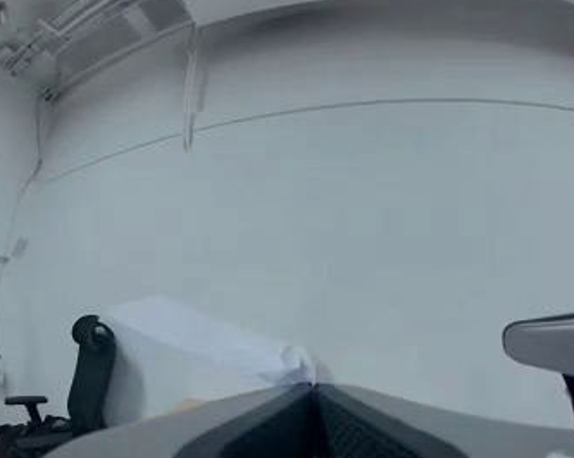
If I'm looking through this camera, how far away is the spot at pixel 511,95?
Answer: 110.7 cm
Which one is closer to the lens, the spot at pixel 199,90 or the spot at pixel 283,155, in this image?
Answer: the spot at pixel 283,155
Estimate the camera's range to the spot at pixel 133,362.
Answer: 119.3 cm
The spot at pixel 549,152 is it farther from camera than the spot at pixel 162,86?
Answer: no
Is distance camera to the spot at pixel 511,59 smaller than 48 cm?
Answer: no
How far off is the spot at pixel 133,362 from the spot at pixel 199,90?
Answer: 169.1 cm
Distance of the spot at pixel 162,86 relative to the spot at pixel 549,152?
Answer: 246.1 cm
